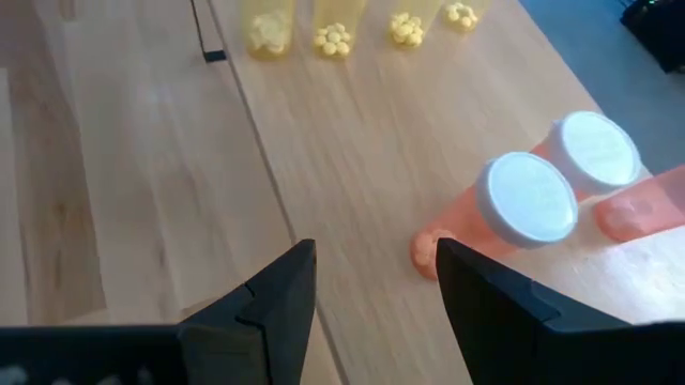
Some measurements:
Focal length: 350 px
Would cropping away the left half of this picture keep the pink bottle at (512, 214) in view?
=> Yes
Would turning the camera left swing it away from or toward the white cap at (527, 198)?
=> Away from
